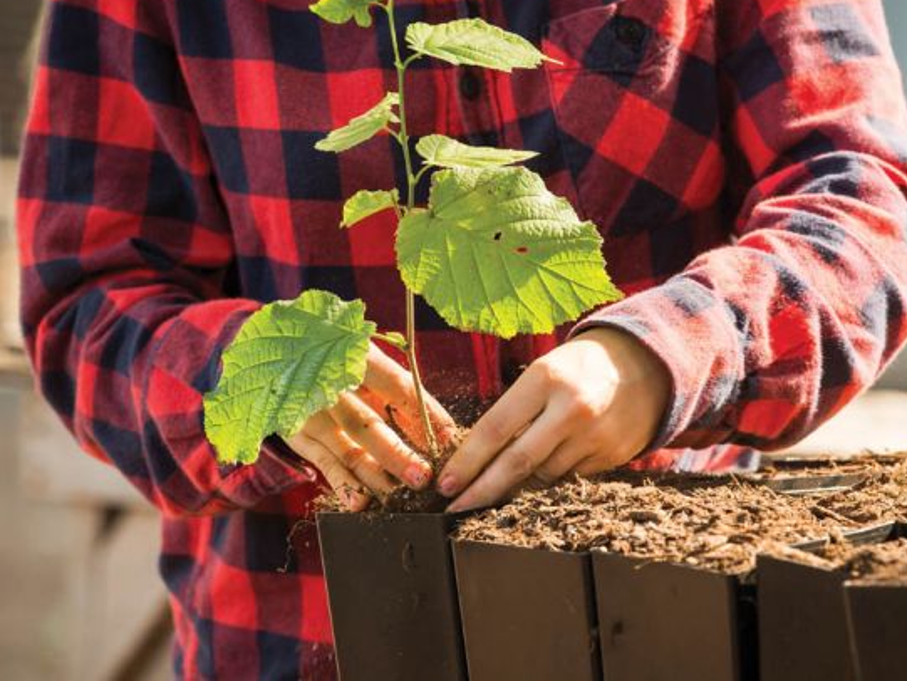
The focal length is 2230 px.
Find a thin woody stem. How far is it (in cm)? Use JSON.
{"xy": [408, 207], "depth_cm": 120.2}
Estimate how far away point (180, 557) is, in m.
1.550
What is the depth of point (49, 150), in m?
1.484
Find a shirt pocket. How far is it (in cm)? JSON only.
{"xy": [641, 104], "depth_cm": 139.7}
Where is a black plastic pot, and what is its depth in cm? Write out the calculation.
Location: (815, 483)
Edges: (767, 485), (867, 477)
Size in pixels = sqrt((867 - 767)^2 + (485 - 477)^2) = 100 px
Real size: about 5.6 cm
Distance from the camera = focal length * real size / size in pixels = 2230 * 5.6 / 100 = 124.9 cm
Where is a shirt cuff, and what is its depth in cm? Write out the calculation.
Location: (684, 356)
Edges: (658, 285), (720, 441)
Size in pixels = sqrt((720 - 658)^2 + (441 - 285)^2) = 168 px
Real size: about 9.1 cm
Distance from the camera = focal length * real size / size in pixels = 2230 * 9.1 / 168 = 120.8 cm
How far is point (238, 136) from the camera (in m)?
1.437
